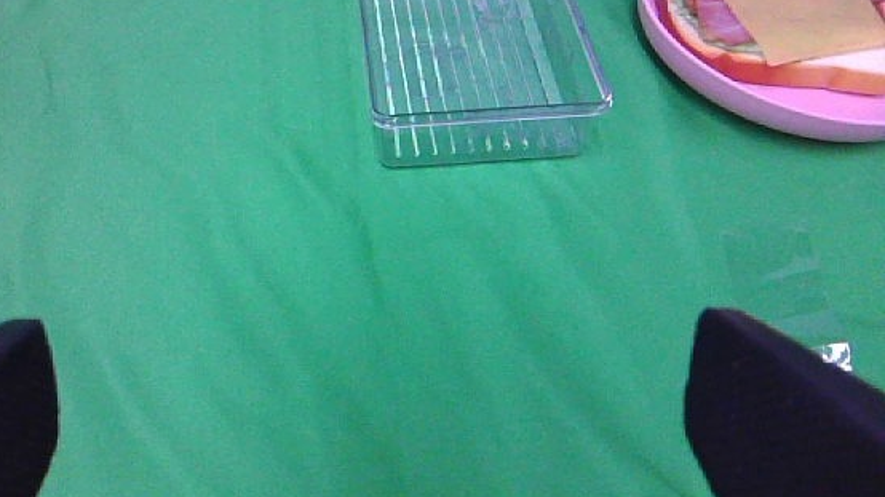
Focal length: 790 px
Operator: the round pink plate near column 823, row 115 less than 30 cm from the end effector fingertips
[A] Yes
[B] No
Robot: B
